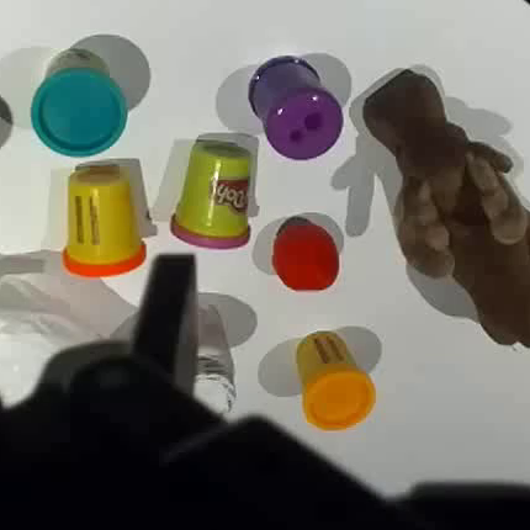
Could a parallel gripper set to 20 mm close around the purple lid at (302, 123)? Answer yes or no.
No
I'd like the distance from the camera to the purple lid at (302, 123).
Roughly 508 mm from the viewpoint.
